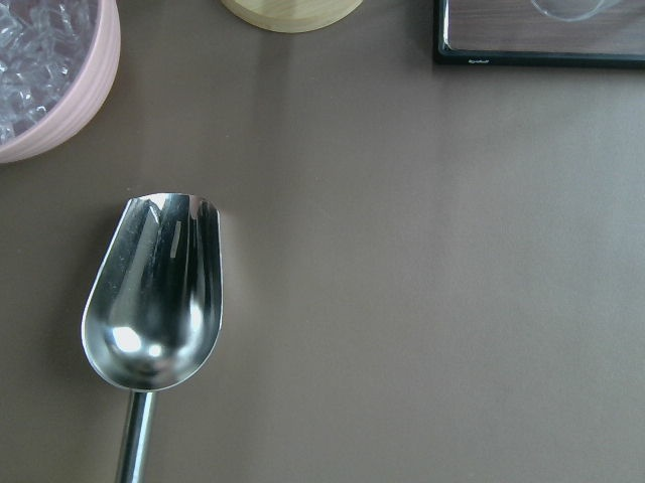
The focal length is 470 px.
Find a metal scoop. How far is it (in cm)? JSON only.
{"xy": [156, 292], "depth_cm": 34.9}
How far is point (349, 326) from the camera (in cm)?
36.7
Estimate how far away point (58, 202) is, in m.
0.372
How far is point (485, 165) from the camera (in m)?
0.373
